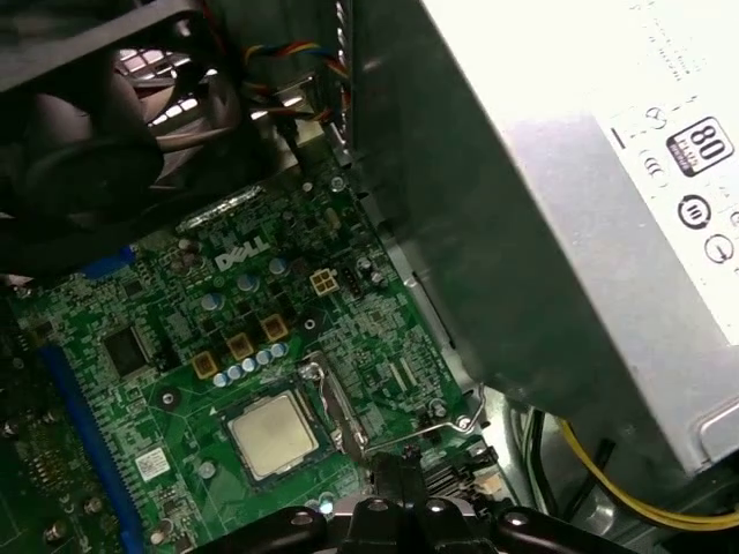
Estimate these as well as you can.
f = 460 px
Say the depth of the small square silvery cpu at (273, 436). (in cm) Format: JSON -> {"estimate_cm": 21.0}
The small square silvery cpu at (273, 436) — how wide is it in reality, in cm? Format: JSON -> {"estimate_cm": 3.4}
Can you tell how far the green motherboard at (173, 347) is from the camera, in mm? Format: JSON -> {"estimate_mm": 218}
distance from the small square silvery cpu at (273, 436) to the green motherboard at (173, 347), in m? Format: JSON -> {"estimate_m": 0.064}
